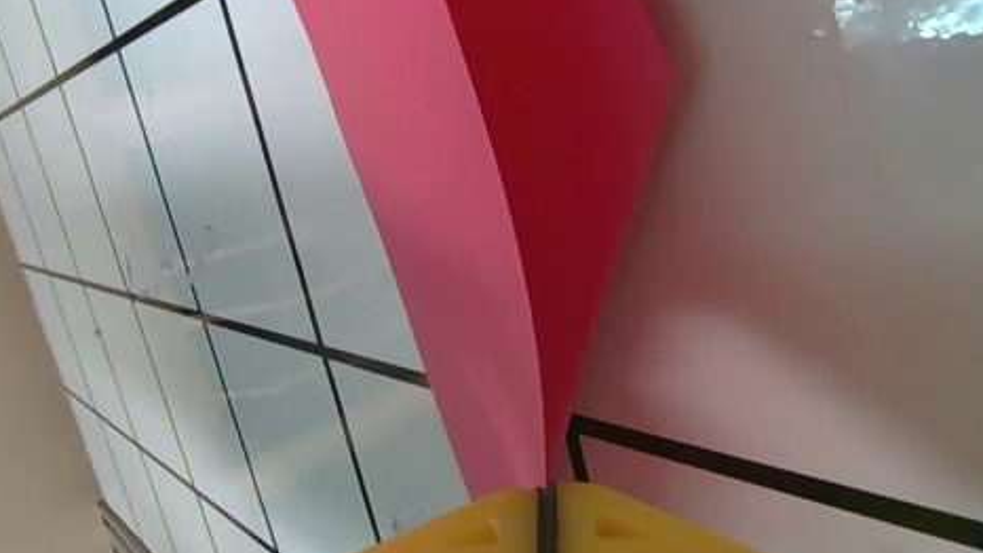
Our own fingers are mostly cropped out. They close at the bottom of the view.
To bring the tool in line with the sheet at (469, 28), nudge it left.
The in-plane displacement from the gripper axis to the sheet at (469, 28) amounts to 0.010 metres to the left and 0.046 metres up.
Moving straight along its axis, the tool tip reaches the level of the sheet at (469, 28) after 0.041 metres.
